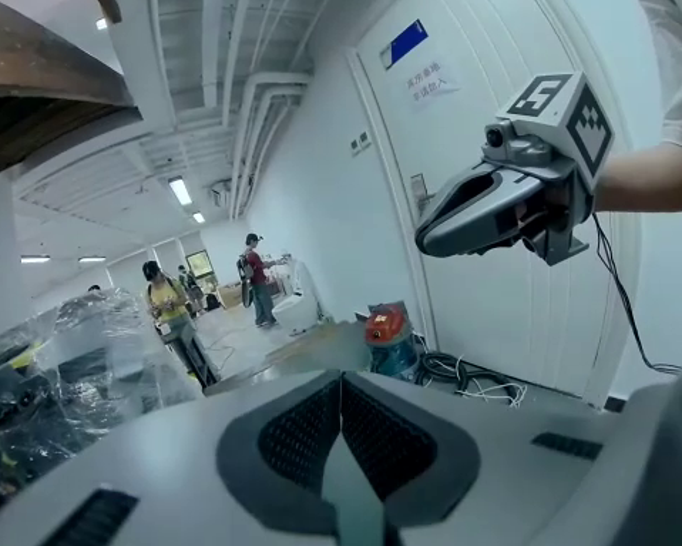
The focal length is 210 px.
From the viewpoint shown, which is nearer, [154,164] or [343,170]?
[343,170]

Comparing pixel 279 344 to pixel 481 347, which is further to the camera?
pixel 279 344

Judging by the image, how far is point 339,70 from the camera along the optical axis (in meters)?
1.101

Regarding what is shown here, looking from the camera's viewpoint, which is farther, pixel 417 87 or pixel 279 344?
pixel 279 344

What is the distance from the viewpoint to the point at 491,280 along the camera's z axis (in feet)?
2.920

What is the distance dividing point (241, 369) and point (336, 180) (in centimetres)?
248.3

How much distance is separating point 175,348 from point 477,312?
7.948 feet

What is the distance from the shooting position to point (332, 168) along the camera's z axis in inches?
64.38

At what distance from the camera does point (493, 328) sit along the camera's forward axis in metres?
0.961

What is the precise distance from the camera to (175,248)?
447.4 centimetres

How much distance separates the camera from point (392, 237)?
1377 millimetres

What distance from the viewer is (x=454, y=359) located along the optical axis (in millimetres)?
1155

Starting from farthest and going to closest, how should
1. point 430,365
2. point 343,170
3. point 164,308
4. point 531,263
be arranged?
point 164,308 > point 343,170 > point 430,365 > point 531,263

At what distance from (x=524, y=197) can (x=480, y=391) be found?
4.079 ft

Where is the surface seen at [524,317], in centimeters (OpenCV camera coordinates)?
(83.6, 20.5, 79.8)

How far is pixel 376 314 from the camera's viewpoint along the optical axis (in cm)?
128.7

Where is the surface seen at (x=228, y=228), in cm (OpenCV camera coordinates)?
(-268.7, -105.1, 473.7)

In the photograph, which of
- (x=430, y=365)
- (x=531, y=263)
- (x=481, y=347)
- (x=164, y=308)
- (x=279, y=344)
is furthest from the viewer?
(x=279, y=344)

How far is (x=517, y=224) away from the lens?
0.131 metres

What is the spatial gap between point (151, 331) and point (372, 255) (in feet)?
4.653

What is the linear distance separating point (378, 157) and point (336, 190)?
1.881 ft

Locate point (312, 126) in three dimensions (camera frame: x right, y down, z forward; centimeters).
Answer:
(-24.3, -125.5, 161.4)

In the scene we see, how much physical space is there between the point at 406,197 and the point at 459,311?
2.324 feet
